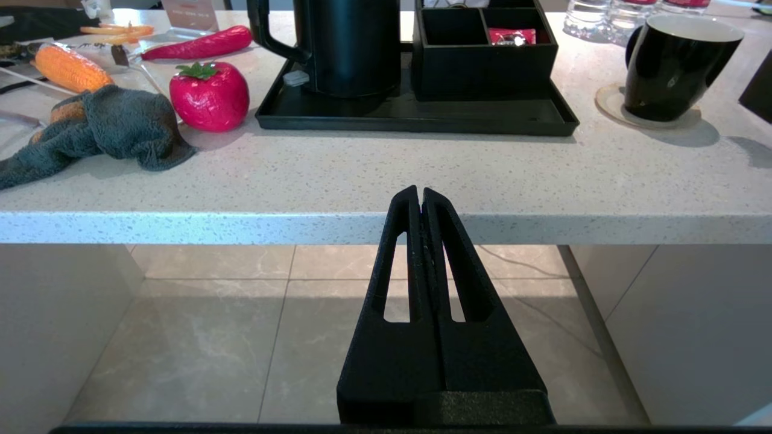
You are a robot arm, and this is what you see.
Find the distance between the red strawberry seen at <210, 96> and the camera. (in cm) It's about 39.6 cm away.
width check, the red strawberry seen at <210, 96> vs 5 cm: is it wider Yes.
